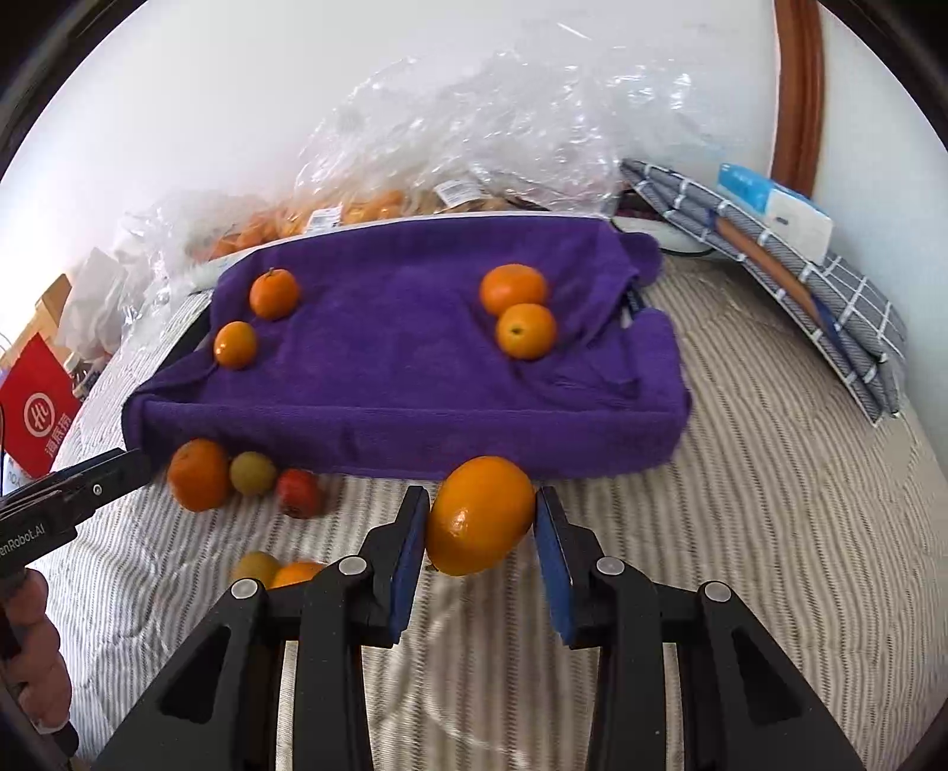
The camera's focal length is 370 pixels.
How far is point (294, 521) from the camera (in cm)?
15.2
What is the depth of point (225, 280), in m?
0.26
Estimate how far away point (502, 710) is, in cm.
9.6
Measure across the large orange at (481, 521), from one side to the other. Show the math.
Actual size ≈ 3.0 cm
Edges: (440, 484), (512, 550)
Size in pixels = √((512 − 440)² + (550 − 484)²) = 98 px
